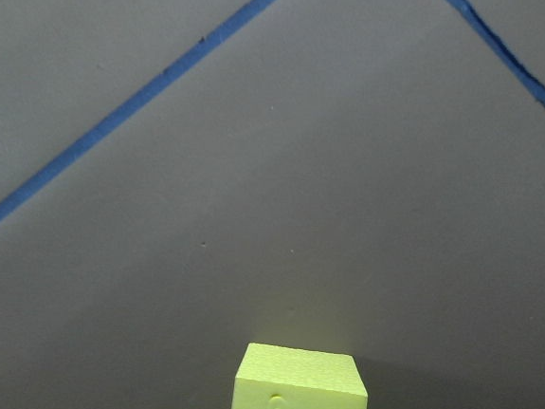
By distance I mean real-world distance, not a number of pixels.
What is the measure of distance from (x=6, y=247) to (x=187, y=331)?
124mm

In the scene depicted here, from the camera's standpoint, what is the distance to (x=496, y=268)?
0.252 m

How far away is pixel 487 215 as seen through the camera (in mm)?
254

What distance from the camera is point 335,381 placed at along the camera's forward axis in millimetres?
205

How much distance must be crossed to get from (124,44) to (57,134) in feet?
0.229

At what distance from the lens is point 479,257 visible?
0.253m

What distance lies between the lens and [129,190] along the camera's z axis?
26.6 centimetres

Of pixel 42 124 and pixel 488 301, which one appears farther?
pixel 42 124

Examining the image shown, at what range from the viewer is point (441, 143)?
0.846 ft

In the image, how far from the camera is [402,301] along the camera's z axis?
0.254m

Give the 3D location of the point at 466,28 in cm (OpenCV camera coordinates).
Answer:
(11.5, -10.4, 26.1)

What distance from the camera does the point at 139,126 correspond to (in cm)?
26.8

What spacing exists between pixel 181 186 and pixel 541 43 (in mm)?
229

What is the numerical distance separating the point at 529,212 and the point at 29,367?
12.09 inches

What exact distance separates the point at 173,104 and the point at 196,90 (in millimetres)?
16

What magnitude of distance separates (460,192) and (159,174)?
0.177 metres

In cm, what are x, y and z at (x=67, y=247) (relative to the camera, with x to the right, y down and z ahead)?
(-12.4, 2.6, 26.7)

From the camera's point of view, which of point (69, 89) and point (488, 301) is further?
point (69, 89)

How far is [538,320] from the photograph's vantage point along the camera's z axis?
0.249 m

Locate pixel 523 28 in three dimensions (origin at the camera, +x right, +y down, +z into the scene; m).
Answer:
(0.148, -0.103, 0.259)
